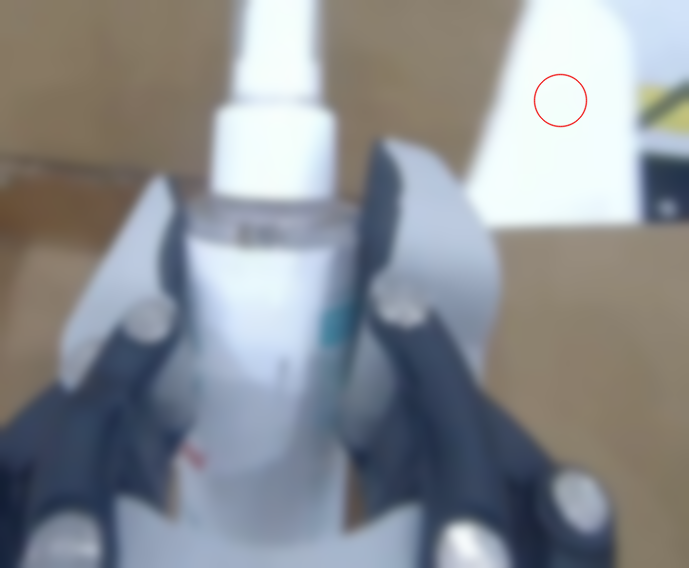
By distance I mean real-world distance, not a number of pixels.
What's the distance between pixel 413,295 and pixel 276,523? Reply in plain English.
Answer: Straight line: 67mm.
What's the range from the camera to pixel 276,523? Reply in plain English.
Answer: Roughly 128mm.
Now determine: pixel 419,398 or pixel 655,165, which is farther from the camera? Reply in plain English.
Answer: Pixel 655,165 is more distant.
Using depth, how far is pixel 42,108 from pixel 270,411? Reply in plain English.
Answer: Close to 169mm.
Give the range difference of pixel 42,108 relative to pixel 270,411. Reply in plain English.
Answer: Roughly 86mm.
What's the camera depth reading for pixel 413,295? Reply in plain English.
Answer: 94mm.
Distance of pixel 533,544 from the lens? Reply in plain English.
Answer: Maybe 74mm.
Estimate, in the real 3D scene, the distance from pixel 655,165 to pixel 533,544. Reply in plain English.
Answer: Looks like 1043mm.
